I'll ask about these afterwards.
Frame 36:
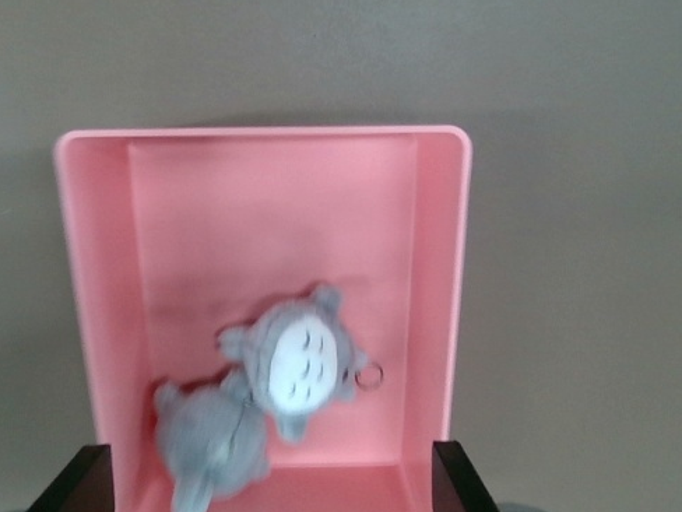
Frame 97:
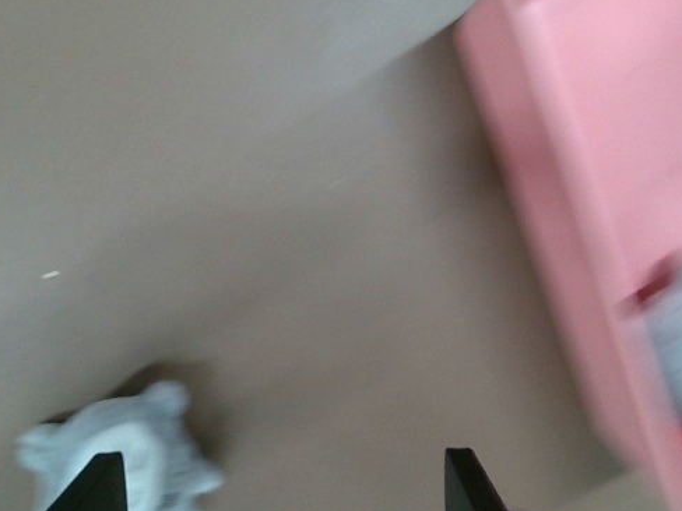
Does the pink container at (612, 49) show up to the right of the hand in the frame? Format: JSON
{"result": true}
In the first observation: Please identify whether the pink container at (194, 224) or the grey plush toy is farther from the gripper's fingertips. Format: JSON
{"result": "pink container"}
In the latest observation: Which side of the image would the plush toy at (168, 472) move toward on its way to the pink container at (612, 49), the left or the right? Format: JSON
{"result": "right"}
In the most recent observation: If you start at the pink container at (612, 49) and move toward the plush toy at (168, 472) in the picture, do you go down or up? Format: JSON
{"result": "down"}
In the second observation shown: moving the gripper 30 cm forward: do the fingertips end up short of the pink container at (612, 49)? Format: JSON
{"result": false}
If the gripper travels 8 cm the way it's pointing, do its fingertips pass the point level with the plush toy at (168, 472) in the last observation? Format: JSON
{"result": false}
